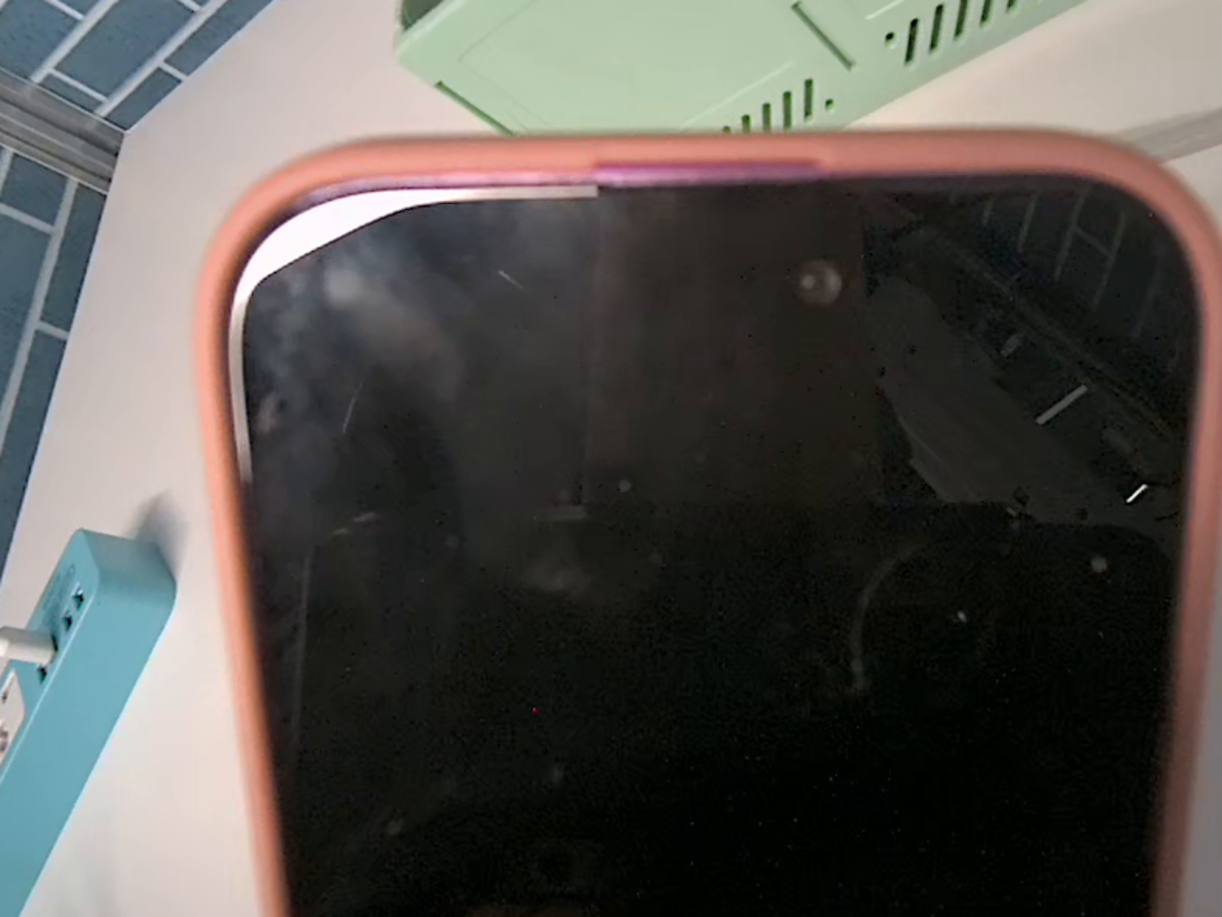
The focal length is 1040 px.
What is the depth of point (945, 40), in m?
0.24
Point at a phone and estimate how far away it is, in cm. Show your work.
Position in the image: (724, 453)
Endpoints: (240, 704), (1199, 704)
Size in pixels = 1199 − 240 = 959 px
Real size ≈ 7.3 cm
Depth = focal length × real size / size in pixels = 1040 × 7.3 / 959 = 7.9 cm
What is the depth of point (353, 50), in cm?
49.0
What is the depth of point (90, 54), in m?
0.66
